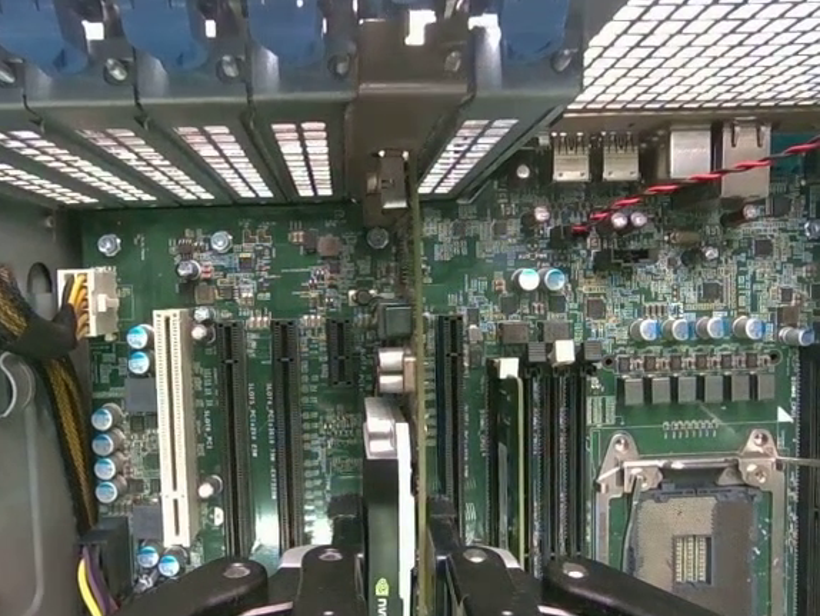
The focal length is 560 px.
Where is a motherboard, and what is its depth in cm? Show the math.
Location: (612, 370)
Edge pixels: (92, 377), (799, 401)
Apparent span = sqrt((799 - 92)**2 + (401 - 377)**2) = 707 px
Real span ~ 27.6 cm
Depth = focal length * real span / apparent span = 560 * 27.6 / 707 = 21.9 cm
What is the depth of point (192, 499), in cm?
20.8
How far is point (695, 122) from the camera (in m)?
0.184
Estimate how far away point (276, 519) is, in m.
0.217
